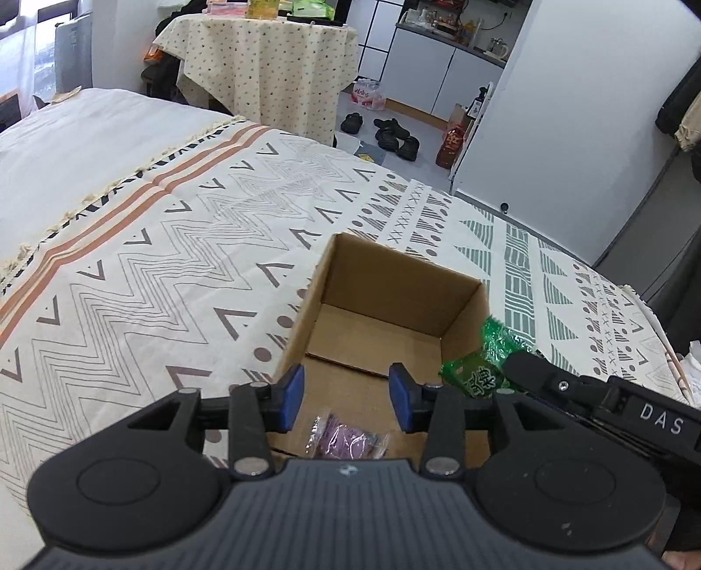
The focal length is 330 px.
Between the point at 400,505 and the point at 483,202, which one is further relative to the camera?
the point at 483,202

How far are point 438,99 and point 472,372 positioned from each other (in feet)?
8.742

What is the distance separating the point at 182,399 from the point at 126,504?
45 millimetres

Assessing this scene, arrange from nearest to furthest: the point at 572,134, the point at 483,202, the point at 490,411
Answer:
the point at 490,411
the point at 572,134
the point at 483,202

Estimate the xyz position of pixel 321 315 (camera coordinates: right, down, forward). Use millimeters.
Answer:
(-27, 24, 338)

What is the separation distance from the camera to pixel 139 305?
296mm

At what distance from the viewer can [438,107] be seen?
2.258 meters

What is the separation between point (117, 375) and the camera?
0.786ft

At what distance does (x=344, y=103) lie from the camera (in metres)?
2.177

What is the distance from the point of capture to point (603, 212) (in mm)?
1241

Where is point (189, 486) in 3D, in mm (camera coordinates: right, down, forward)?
(-30, 37, 49)

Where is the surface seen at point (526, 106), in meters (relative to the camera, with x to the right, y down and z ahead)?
(0.813, -0.836, 1.136)

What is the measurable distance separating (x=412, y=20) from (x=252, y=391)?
2941mm

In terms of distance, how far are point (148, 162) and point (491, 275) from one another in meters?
0.625

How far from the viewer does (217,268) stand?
1.171 ft

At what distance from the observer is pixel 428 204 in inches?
22.74

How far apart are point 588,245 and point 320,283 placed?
1.752 meters

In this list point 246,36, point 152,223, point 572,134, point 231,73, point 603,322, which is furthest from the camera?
point 572,134

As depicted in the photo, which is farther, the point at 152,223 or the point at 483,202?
the point at 483,202

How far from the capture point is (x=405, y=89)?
2.260 meters

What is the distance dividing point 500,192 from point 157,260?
5.162 feet

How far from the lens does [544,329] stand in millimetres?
420
